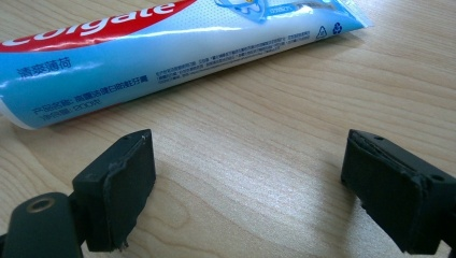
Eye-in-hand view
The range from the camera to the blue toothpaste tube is 0.092m.
